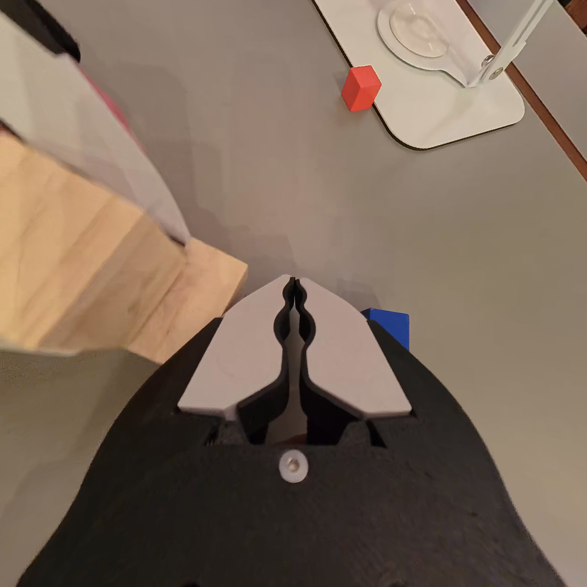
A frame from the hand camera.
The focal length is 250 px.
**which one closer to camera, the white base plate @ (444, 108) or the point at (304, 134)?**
the point at (304, 134)

